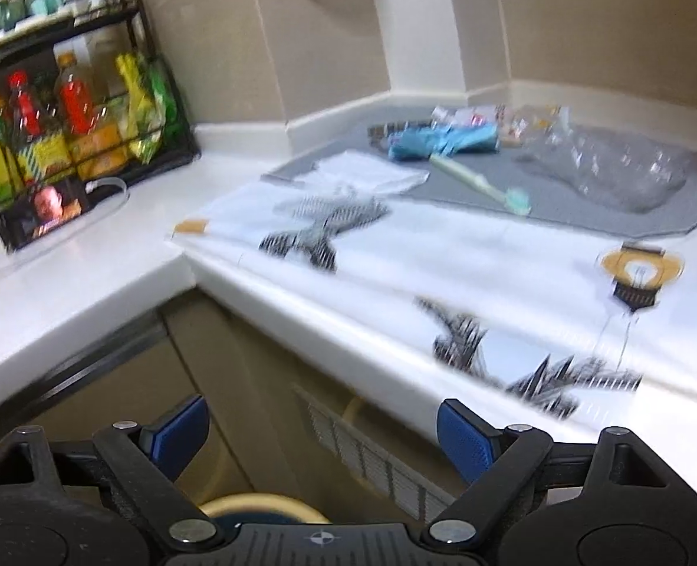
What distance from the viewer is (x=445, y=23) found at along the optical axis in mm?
571

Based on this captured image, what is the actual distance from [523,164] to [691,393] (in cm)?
33.9

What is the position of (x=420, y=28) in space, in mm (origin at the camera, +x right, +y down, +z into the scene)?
(117, -399, 604)

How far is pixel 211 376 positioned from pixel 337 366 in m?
0.276

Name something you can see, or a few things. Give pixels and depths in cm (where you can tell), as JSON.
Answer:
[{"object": "blue wrapper", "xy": [440, 141], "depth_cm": 50.9}, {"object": "toothbrush", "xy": [482, 183], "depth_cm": 41.4}, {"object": "white tissue", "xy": [370, 174], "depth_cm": 48.5}, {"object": "crushed clear bottle", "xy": [617, 174]}, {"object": "yellow-rimmed bin", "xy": [257, 504], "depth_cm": 53.5}, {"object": "white printed cloth", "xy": [446, 271], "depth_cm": 28.2}]

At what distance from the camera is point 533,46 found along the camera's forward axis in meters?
0.618

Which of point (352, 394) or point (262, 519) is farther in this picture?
point (262, 519)

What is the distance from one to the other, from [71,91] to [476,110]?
0.666 m

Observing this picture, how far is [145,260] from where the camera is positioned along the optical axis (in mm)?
424

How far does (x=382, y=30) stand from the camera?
651 millimetres

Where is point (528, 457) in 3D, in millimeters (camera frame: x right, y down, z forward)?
(36, 34, 78)

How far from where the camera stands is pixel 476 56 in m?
0.610

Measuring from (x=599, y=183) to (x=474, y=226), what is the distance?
0.458 feet

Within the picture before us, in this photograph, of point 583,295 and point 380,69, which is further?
point 380,69

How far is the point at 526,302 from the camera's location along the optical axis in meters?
0.243

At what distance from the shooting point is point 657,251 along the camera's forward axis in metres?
0.264

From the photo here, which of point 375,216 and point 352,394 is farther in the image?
point 375,216

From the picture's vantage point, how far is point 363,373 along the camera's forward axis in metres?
0.254
